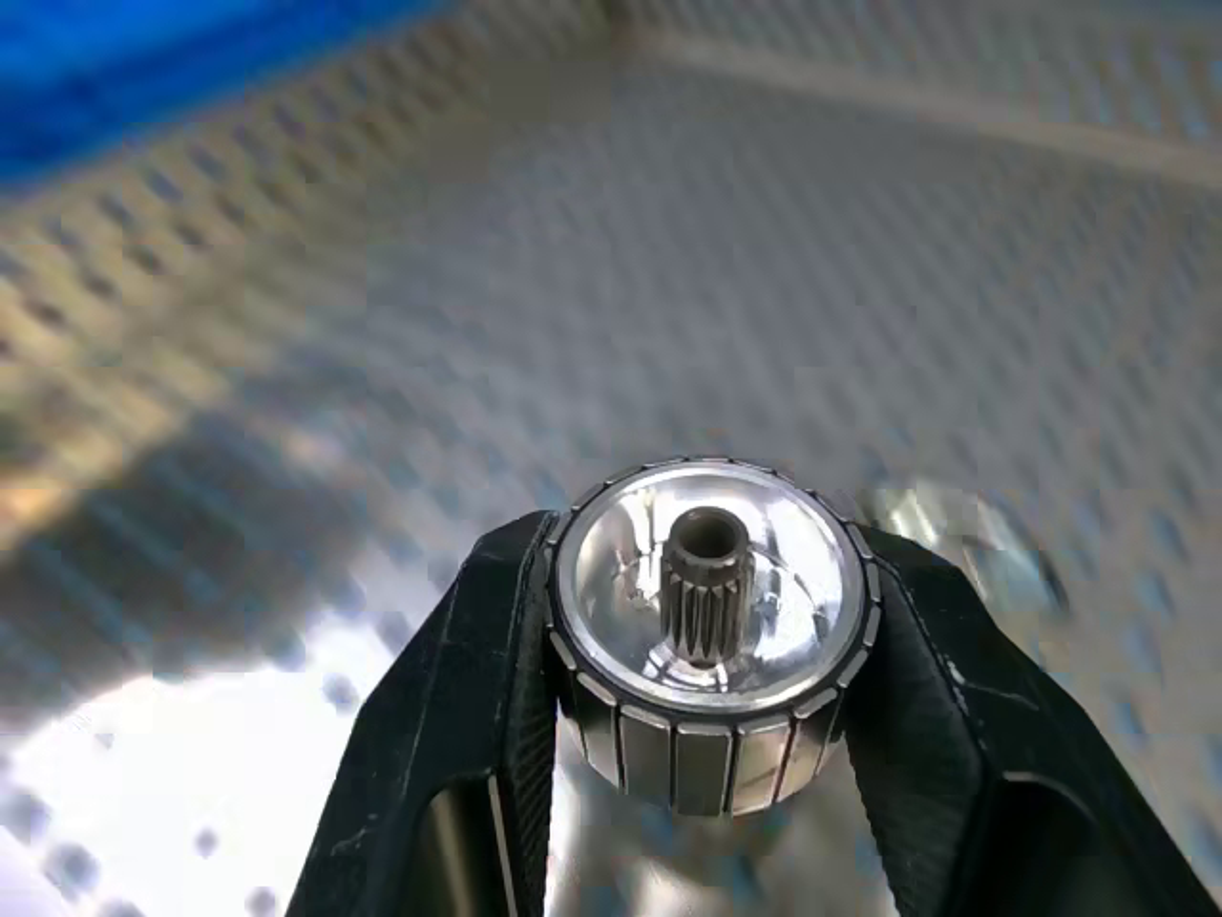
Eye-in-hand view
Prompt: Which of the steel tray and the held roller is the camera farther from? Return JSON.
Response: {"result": "steel tray"}

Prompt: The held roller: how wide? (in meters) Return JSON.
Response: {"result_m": 0.033}

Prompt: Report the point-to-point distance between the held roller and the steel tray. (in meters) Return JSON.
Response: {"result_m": 0.164}

